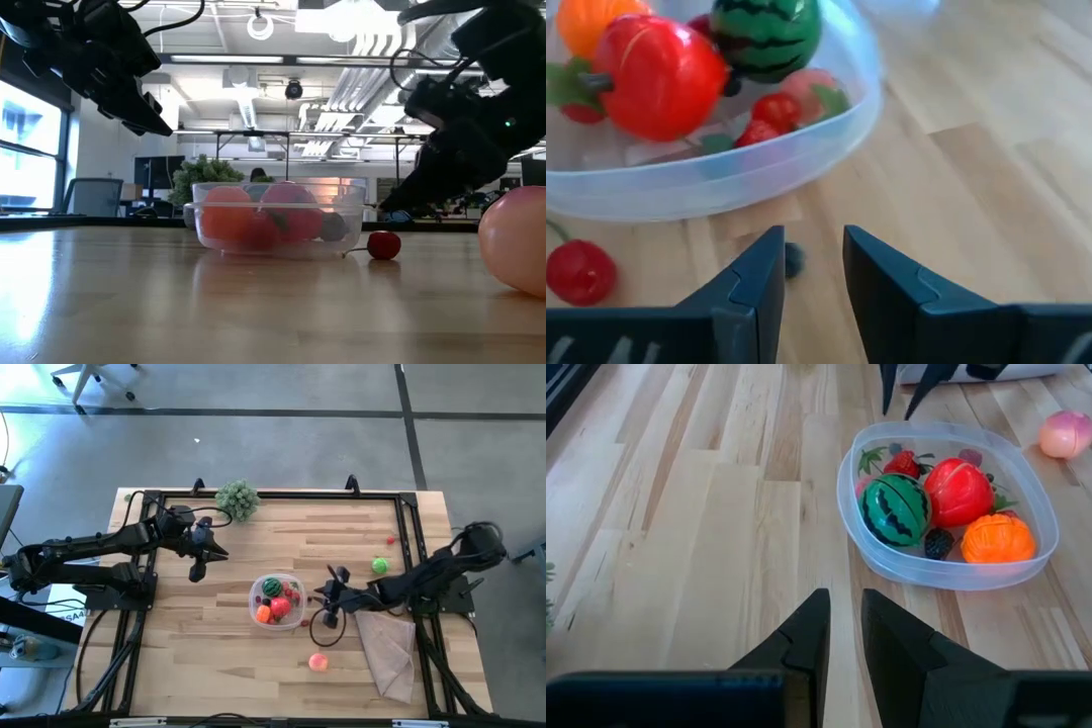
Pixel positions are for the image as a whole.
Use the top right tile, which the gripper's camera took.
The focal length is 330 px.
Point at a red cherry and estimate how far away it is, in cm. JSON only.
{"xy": [579, 272], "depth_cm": 12.2}
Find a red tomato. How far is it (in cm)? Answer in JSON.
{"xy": [660, 75], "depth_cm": 13.6}
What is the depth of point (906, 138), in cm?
19.1
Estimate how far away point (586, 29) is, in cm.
16.1
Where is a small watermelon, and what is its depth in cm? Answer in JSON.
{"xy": [762, 35], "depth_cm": 15.5}
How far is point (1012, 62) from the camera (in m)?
0.243
